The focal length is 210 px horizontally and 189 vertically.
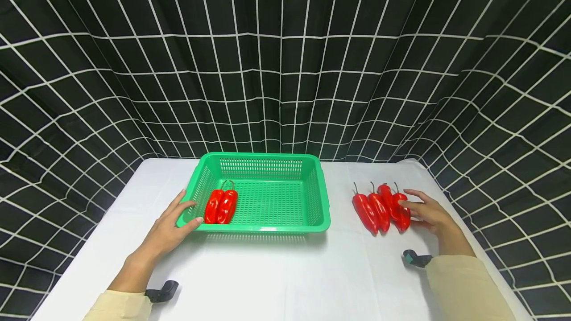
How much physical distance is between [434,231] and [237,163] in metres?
0.545

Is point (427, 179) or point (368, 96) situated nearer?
point (368, 96)

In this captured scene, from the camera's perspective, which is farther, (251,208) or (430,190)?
(430,190)

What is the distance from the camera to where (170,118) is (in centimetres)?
62.3

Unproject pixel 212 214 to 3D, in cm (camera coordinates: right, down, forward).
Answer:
(-18.0, 15.7, 55.6)

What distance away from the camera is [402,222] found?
563mm

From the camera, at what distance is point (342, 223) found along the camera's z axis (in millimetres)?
584

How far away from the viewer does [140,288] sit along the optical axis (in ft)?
1.241

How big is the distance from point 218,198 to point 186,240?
0.137 meters

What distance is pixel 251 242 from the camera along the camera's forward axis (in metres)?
0.544

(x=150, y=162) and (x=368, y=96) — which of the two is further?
(x=150, y=162)

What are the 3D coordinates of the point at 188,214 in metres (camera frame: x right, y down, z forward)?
(-0.216, 0.141, 0.494)

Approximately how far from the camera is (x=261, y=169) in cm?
66.3

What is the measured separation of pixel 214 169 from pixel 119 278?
34.7cm

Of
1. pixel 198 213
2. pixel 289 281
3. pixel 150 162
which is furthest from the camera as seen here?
pixel 150 162

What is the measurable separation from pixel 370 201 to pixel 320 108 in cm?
32.8

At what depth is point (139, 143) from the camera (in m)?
0.734

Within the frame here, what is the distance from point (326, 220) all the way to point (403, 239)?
9.56 inches

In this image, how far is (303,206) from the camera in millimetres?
609

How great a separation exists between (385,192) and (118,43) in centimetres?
77.4

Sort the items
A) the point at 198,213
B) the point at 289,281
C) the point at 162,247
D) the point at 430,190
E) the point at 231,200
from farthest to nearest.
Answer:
the point at 430,190, the point at 231,200, the point at 198,213, the point at 289,281, the point at 162,247

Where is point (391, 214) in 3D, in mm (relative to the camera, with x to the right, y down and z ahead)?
(300, 161, 573)

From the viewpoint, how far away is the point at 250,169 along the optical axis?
2.178ft
